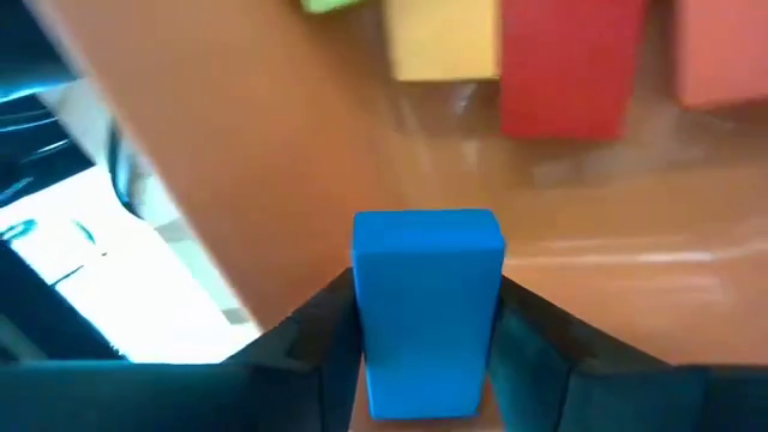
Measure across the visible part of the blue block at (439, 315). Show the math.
Physical span ≈ 2.9 cm
Edge pixels: (360, 315), (492, 315)
Span in the image = 492 - 360 = 132 px
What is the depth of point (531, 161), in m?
0.132
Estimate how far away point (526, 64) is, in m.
0.093
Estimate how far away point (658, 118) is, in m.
0.109
